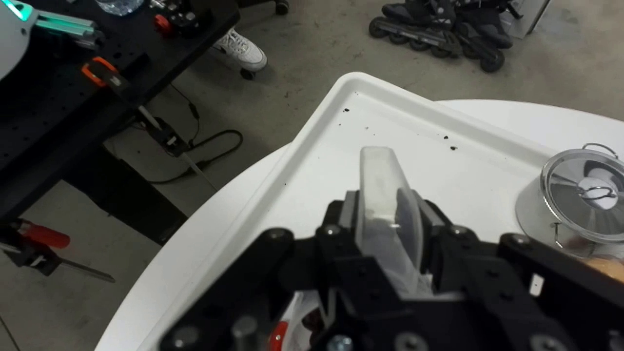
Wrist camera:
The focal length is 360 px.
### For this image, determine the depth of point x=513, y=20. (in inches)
approximately 64.8 inches

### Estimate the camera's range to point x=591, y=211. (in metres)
approximately 0.337 metres

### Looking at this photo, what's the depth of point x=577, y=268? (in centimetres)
approximately 11.2 centimetres

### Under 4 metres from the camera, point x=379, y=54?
yes

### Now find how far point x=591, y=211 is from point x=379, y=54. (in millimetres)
approximately 1457 millimetres

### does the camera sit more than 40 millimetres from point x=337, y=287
yes

